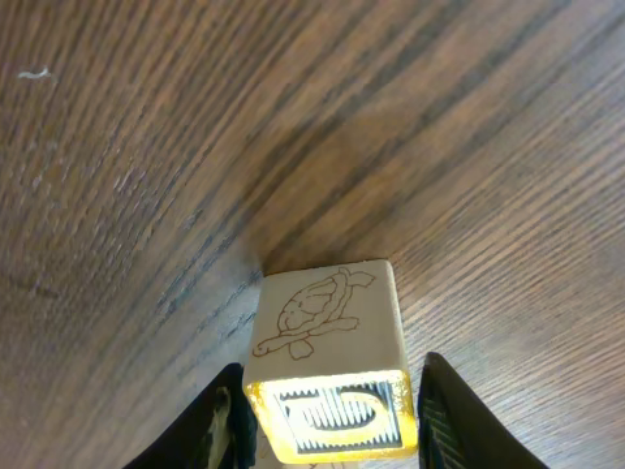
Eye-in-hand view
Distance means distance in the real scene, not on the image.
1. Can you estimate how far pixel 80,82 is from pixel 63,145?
About 1.4cm apart.
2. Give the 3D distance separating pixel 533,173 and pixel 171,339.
About 9.7cm, straight-line.
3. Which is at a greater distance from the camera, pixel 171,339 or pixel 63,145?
The more distant is pixel 171,339.
